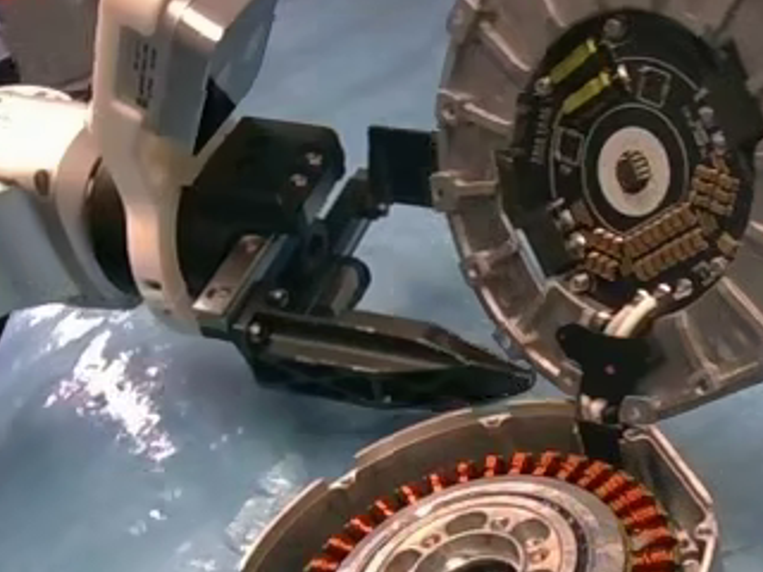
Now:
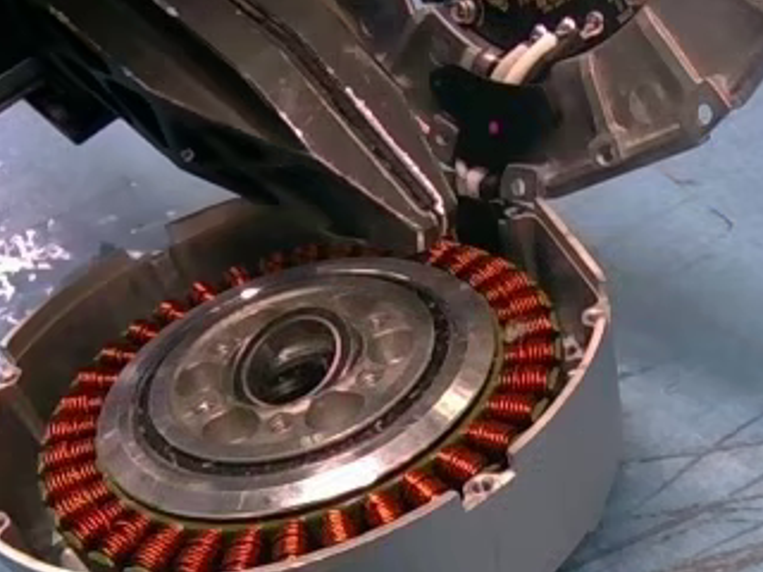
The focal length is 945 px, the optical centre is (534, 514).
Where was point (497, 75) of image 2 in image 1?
[609, 330]
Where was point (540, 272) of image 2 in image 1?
[655, 483]
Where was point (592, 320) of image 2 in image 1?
[703, 534]
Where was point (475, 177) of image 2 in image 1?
[597, 407]
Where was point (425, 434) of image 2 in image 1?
out of view
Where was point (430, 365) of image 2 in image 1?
out of view
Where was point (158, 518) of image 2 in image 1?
out of view
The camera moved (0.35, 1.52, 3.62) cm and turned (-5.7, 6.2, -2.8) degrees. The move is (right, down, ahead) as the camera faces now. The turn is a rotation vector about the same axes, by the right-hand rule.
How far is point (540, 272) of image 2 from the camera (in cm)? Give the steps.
Same point in image 1: (655, 483)
Lens distortion: small
Corrected for the turn = (655, 483) rotated by (5.7, -6.2, 2.8) degrees = (556, 392)
Parallax in y = 392 - 272 = 120 px
Pixels from centre = 392 - 514 = -122 px
Depth = (focal length · move down - pixels from centre · move ahead) / parallax = (945 · 1.52 - (-122) · 3.62) / 120 = (1436.4 - (-441.64)) / 120 = 1878.04 / 120 = 15.7 cm
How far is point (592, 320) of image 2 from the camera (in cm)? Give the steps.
Same point in image 1: (703, 534)
Lens distortion: small
Corrected for the turn = (703, 534) rotated by (5.7, -6.2, 2.8) degrees = (600, 446)
Parallax in y = 446 - 320 = 126 px
Pixels from centre = 446 - 514 = -68 px
Depth = (focal length · move down - pixels from centre · move ahead) / parallax = (945 · 1.52 - (-68) · 3.62) / 126 = (1436.4 - (-246.16)) / 126 = 1682.56 / 126 = 13.4 cm
